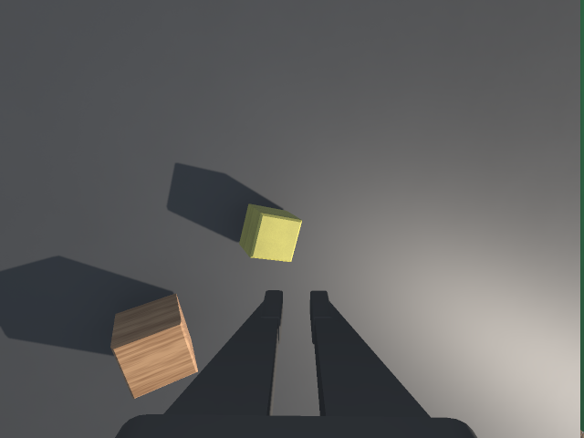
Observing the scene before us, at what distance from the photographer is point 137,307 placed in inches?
9.10

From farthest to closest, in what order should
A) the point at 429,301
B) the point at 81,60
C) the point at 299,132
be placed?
1. the point at 429,301
2. the point at 299,132
3. the point at 81,60

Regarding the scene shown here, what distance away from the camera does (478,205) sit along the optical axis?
0.348 m

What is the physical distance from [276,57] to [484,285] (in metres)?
0.341

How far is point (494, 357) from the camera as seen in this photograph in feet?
1.424

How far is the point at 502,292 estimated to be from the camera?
15.93 inches

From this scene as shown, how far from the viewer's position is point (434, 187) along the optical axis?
317 millimetres

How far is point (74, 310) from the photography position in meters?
0.219

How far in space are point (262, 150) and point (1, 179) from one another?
0.154 meters

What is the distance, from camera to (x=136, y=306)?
23.4 centimetres

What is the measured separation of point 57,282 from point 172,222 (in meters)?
0.079

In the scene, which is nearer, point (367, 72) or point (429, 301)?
point (367, 72)

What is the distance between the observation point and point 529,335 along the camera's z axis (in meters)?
0.456

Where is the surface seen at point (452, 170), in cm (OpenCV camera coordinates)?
(15.4, -4.7, 32.0)

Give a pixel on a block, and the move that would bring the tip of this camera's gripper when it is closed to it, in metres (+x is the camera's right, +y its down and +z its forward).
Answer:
(269, 233), offset (-0.017, -0.029, 0.071)

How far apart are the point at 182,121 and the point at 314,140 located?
0.319 feet

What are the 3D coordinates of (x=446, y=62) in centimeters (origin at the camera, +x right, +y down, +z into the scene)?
(13.3, -13.5, 28.6)

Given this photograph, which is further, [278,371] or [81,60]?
[278,371]
